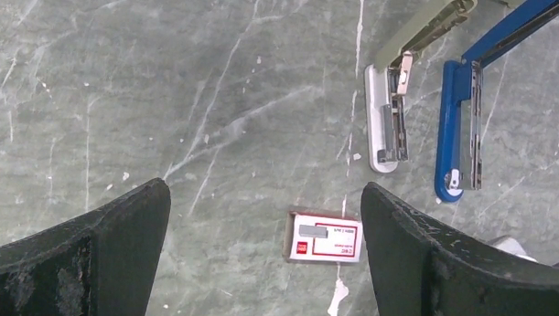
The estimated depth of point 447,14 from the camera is 29.8 centimetres.
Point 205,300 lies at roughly 31.2 centimetres from the camera.
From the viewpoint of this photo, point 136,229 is 11.5 centimetres away.
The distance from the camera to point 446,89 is 42.3 centimetres.
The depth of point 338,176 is 36.7 centimetres.
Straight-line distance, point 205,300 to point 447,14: 29.1 centimetres.
